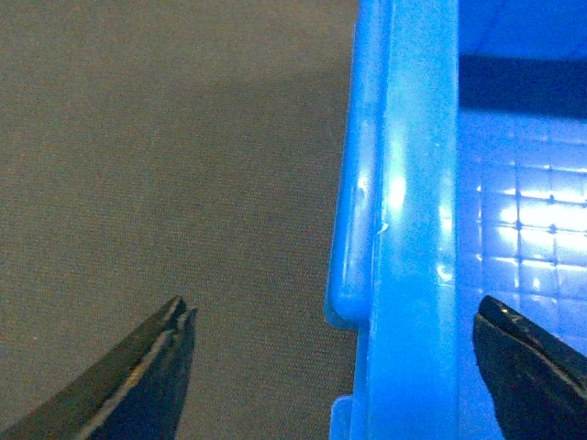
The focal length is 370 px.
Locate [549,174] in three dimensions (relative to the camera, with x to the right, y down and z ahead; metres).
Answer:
(0.165, -0.036, 0.245)

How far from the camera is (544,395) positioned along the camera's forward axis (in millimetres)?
76

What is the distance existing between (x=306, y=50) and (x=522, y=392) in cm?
27.5

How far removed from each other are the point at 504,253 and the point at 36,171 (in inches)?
12.61

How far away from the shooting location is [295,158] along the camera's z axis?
0.256m

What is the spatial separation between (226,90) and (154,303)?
163 mm

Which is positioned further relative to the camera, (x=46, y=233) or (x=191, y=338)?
(x=46, y=233)

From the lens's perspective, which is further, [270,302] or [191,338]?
[270,302]

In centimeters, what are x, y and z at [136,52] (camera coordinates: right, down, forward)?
(-13.1, -14.0, 29.2)

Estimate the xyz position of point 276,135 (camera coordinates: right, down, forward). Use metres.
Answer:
(-0.018, -0.067, 0.264)

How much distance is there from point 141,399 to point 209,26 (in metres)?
0.310

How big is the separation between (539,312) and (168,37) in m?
0.331

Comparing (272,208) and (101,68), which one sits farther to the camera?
(101,68)

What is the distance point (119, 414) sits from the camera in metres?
0.069

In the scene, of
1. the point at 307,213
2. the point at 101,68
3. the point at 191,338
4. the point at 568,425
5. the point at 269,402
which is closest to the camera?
the point at 568,425

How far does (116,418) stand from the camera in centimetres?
6.8

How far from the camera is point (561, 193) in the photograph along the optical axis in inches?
9.48

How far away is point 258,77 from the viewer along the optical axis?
11.11 inches

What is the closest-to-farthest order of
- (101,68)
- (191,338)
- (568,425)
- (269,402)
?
(568,425) < (191,338) < (269,402) < (101,68)

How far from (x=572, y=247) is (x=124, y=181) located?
0.294m

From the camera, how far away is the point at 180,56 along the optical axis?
0.959 ft

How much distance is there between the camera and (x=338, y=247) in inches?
3.16

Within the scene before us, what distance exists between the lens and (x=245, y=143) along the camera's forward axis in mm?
264
